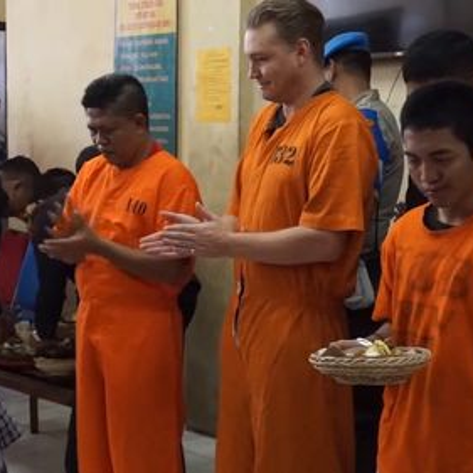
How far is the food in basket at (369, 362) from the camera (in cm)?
195.1
